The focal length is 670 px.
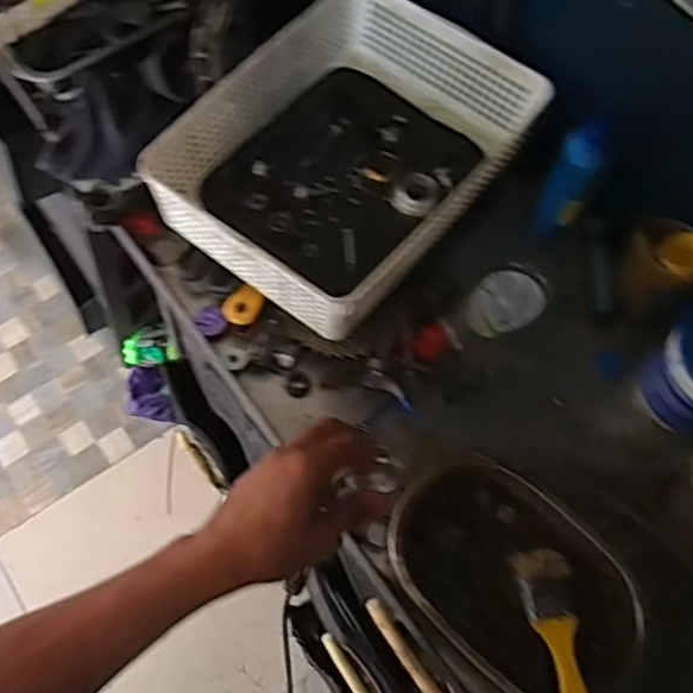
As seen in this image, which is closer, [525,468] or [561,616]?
[561,616]

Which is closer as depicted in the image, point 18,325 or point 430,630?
point 430,630

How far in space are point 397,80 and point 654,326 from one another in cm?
38.5

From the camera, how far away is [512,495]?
595 mm

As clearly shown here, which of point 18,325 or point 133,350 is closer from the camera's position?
point 133,350

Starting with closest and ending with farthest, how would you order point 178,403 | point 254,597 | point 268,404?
1. point 268,404
2. point 178,403
3. point 254,597

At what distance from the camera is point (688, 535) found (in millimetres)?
621

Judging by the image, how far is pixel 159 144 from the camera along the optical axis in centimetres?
60.8

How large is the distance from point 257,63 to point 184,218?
177 millimetres

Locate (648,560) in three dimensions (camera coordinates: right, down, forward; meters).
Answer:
(0.265, 0.191, 0.609)

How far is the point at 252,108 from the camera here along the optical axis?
703 millimetres

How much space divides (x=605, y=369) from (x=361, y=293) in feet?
0.989

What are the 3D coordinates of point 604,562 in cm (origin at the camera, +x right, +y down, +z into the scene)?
(21.8, 18.5, 58.2)

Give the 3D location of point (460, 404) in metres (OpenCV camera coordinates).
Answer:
(0.109, 0.058, 0.661)

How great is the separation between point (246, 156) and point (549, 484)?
445mm

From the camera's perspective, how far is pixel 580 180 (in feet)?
2.171

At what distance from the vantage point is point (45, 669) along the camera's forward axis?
361 mm

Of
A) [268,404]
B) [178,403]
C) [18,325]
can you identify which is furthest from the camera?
[18,325]

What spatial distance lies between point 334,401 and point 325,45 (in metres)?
0.383

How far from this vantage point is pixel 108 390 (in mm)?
1491

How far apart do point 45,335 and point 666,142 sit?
1357mm

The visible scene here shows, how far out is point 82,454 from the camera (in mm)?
1423

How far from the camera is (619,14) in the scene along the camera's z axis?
617 mm
